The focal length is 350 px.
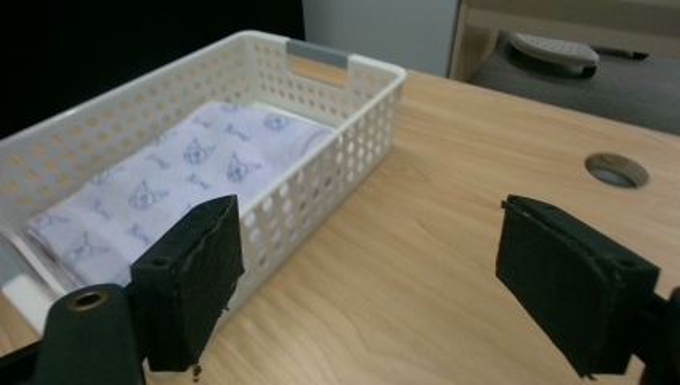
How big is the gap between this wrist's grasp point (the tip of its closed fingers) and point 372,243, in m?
0.165

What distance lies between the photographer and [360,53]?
1556 mm

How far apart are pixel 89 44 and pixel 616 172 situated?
1088mm

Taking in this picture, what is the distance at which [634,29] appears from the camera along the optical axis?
3.394 ft

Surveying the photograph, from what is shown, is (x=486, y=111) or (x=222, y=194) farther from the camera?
(x=486, y=111)

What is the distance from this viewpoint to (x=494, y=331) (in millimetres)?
218

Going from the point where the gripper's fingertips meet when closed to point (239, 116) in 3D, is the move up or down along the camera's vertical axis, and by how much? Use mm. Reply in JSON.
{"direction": "up", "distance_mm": 75}

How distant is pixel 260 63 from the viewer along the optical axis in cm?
39.6

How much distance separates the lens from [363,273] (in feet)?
0.833

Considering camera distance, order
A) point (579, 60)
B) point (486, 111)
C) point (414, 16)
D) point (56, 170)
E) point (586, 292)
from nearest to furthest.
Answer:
point (586, 292), point (56, 170), point (486, 111), point (414, 16), point (579, 60)

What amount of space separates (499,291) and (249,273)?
0.170m

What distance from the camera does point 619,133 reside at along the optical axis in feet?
1.154

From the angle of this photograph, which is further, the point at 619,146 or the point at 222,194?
the point at 619,146

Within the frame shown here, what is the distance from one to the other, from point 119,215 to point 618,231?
387 mm

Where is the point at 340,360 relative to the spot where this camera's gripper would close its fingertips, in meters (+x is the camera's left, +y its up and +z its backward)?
(0.008, -0.096, -0.099)

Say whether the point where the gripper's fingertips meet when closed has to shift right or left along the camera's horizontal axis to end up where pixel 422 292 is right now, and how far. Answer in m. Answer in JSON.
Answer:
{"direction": "right", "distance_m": 0.048}

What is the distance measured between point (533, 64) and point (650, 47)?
0.629 m

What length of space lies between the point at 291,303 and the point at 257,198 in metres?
0.085

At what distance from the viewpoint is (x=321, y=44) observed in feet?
5.323

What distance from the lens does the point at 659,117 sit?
129.8 cm

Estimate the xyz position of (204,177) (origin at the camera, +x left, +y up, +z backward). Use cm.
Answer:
(11.4, 1.2, -29.3)

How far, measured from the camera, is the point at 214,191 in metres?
0.283

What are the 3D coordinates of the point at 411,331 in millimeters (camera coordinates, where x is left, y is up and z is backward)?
(-46, -89, -221)

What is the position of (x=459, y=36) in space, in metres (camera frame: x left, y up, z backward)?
(-0.451, 0.586, -1.303)

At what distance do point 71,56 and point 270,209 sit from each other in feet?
3.066

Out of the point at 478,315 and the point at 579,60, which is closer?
the point at 478,315

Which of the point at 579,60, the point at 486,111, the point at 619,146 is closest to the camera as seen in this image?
the point at 619,146
